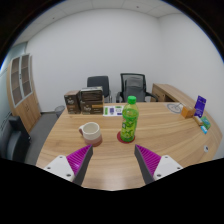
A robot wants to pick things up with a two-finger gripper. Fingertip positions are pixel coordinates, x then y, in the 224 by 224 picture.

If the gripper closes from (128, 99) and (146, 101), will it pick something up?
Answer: No

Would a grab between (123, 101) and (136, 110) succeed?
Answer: Yes

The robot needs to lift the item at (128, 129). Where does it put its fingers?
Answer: [[121, 103], [141, 106]]

